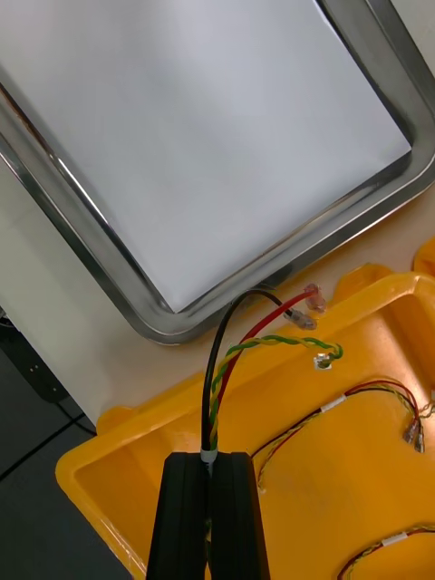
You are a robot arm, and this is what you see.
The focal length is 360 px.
Q1. Ranking pixel (30,406) and the yellow bin at pixel (110,489) by distance from the camera, which comes out farther?
A1. The more distant is pixel (30,406).

Q2. In this picture, how far from the camera is pixel (46,428)?
A2. Approximately 45.9 in.

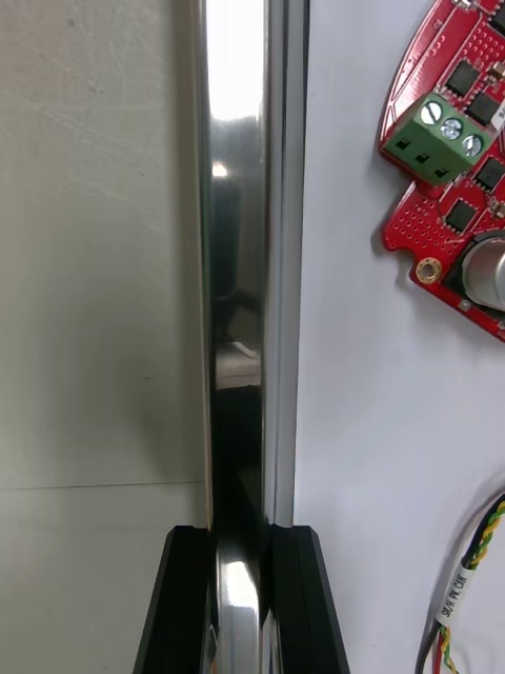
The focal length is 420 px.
Q3. In this picture, how far from the camera is pixel (431,277)?
A3. Approximately 4.1 in.

